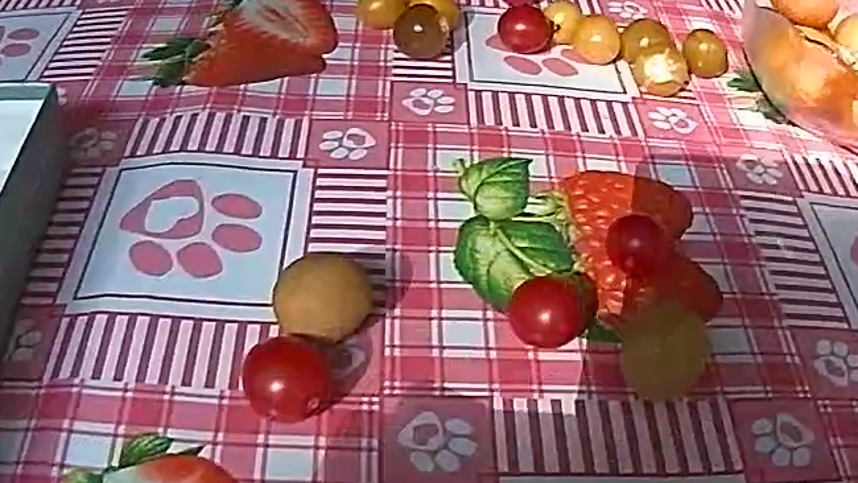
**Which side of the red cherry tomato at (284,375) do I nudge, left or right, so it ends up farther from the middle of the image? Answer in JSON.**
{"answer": "right"}

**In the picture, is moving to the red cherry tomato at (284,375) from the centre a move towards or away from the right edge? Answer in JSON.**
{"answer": "away from"}

